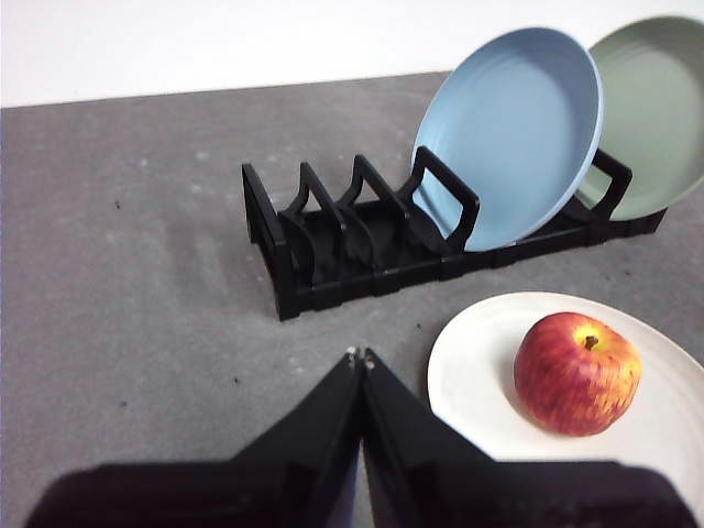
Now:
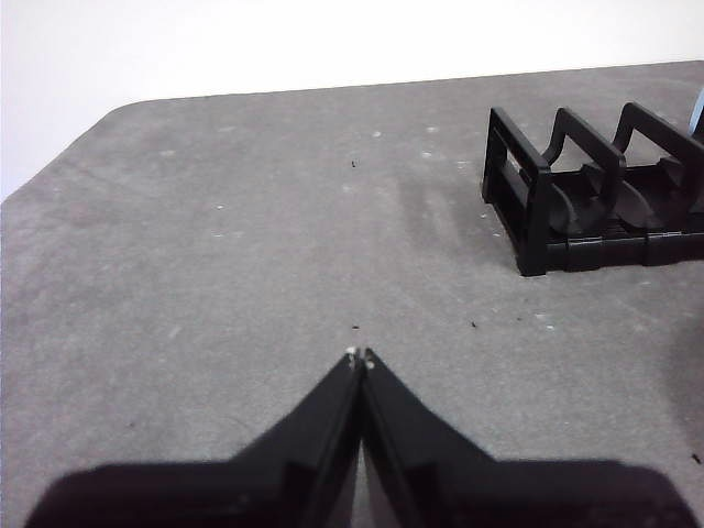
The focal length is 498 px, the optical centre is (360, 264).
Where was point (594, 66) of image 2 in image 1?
[353, 77]
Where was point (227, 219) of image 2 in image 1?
out of view
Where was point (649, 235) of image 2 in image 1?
[374, 274]
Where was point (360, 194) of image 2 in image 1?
[126, 242]
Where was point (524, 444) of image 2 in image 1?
hidden
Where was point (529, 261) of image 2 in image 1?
[283, 308]
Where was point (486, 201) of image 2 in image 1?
[252, 242]
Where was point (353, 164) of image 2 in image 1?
[118, 204]
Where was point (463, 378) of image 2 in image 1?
[225, 438]
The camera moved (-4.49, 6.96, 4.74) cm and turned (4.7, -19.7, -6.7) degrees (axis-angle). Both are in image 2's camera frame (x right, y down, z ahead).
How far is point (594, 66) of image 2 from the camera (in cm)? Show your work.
Same point in image 1: (353, 77)
Lens distortion: small
With the camera's turn undone = (353, 77) rotated by (-4.7, 19.7, 6.7) degrees = (549, 123)
Disparity in y = 123 - 66 = 57 px
Pixels from centre = 123 - 264 = -141 px
Depth = (focal length * move down - pixels from centre * move ahead) / disparity = (498 * 6.96 - (-141) * 4.74) / 57 = (3466.08 - (-668.34)) / 57 = 4134.42 / 57 = 72.5 cm
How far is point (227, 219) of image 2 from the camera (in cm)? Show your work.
Same point in image 1: out of view, so can't triangulate
Depth by eye ≈ 43.4 cm
